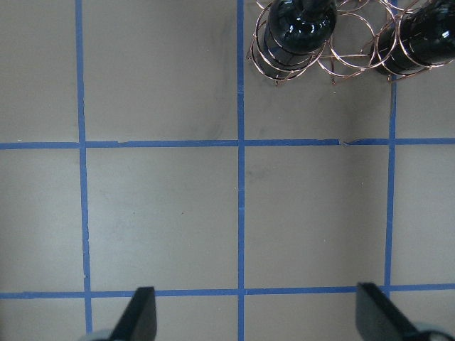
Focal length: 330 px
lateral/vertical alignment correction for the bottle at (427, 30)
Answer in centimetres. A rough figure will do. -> right 20, up 19
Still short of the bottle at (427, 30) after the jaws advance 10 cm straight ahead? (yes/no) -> yes
